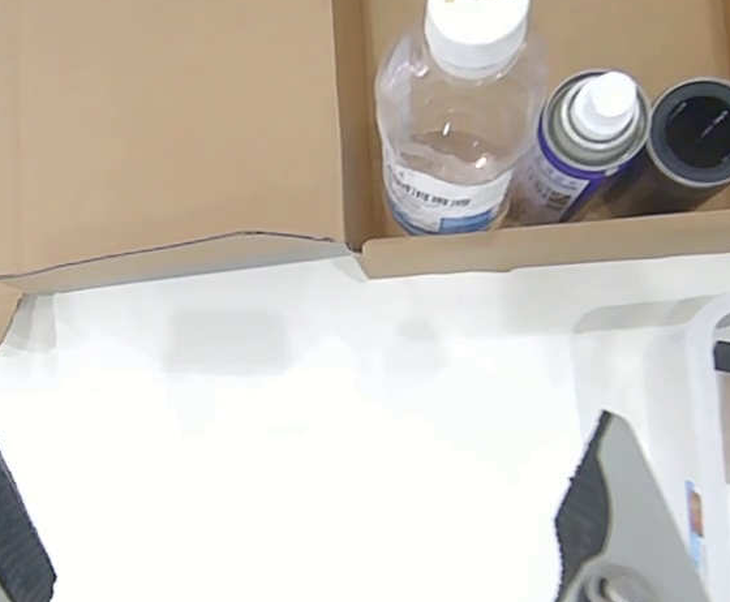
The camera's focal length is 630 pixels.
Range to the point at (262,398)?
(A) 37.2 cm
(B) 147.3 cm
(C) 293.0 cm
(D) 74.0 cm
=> A
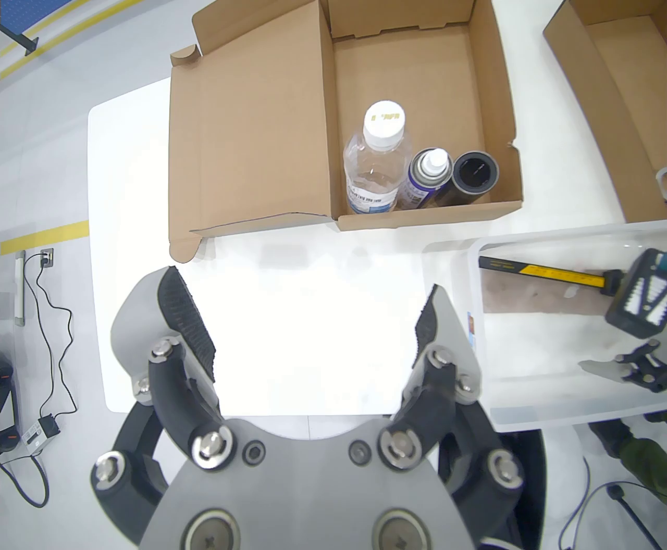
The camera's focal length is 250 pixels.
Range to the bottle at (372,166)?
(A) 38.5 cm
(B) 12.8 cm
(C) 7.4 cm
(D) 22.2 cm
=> D
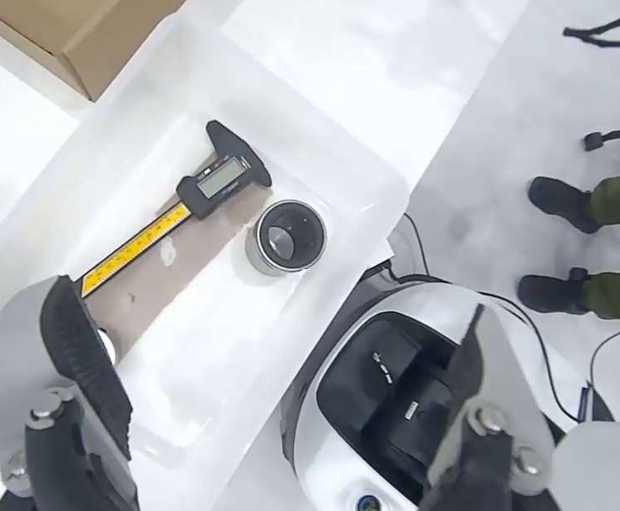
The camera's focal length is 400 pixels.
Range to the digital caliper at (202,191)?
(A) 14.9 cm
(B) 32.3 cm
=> B
